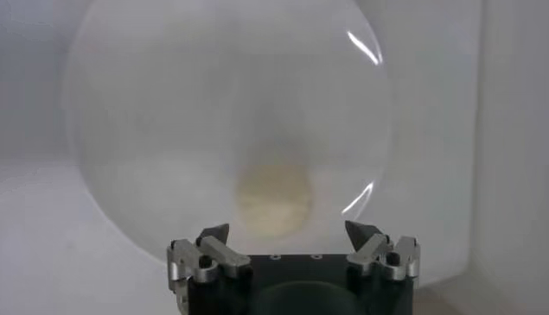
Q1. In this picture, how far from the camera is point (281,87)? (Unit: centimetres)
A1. Looking through the camera, point (281,87) is about 29.6cm away.

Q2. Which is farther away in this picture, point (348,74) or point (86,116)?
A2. In terms of distance to the camera, between point (348,74) and point (86,116) the larger belongs to point (348,74).

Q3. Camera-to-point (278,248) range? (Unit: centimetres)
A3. The depth at point (278,248) is 31.2cm.

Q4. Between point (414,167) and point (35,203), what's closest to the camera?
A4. Of point (414,167) and point (35,203), nearest the camera position is point (35,203).

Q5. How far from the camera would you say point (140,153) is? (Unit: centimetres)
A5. In this image, the depth of point (140,153) is roughly 25.4cm.

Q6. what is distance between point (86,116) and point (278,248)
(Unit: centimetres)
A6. The vector from point (86,116) to point (278,248) has a length of 22.2cm.

